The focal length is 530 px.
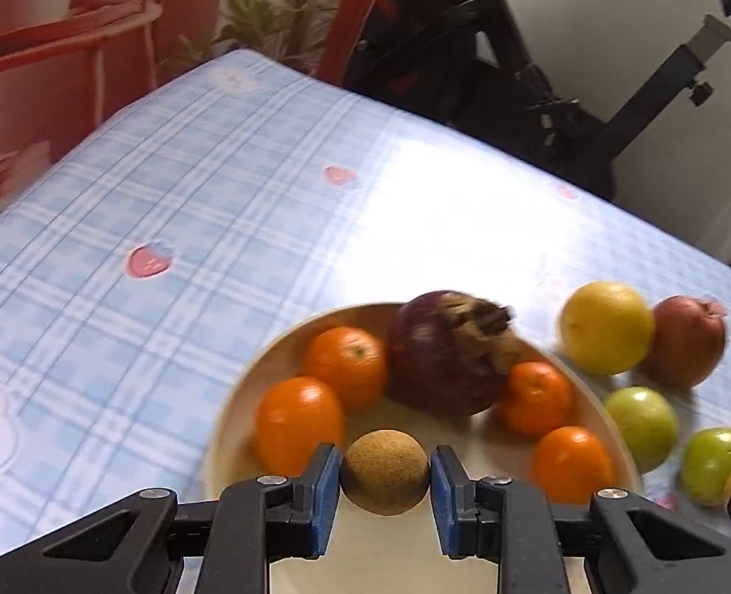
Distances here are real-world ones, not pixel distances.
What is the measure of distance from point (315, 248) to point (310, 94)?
225 mm

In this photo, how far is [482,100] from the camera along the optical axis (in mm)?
1106

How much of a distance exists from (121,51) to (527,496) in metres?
0.826

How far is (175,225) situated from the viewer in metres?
0.305

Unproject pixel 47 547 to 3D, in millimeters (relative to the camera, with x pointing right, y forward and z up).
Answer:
(-53, 68, -40)

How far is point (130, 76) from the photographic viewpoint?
2.400 ft

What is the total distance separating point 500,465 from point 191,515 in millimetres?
183

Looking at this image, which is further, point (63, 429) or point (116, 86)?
point (116, 86)

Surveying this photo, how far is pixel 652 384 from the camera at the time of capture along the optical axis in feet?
1.041

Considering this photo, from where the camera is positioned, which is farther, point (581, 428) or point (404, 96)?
point (404, 96)

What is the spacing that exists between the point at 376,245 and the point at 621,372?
172 mm

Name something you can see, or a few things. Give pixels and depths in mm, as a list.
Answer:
- big dark purple fruit (449, 357): 220 mm
- small round brown fruit (385, 470): 136 mm
- beige plate (236, 419): 202 mm

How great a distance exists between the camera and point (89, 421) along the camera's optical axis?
208mm

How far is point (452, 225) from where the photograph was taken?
37.6 cm

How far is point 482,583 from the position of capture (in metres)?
0.198

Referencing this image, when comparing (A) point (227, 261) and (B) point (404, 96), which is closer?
(A) point (227, 261)

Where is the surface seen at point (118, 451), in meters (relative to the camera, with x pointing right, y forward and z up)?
(-0.106, 0.202, -0.064)

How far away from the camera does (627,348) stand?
278 millimetres
